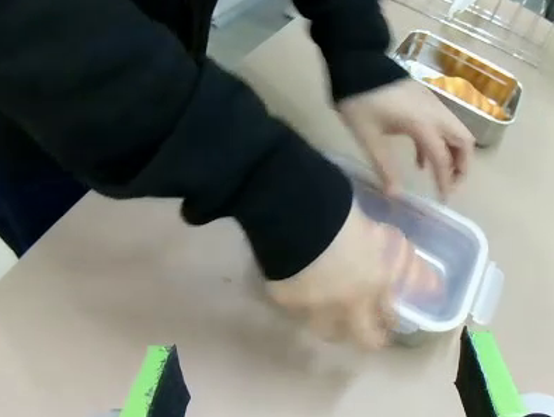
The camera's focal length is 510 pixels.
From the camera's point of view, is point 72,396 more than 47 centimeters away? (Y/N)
N.
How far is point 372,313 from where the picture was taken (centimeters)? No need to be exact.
It's roughly 36 centimeters from the lens.
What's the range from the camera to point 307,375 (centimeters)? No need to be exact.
Looks like 42 centimeters.
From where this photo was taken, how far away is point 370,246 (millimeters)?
It's roughly 358 millimeters from the lens.
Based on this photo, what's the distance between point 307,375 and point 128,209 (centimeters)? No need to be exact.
Just about 23 centimeters.
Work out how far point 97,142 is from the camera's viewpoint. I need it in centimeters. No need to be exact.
Depth: 29 centimeters.
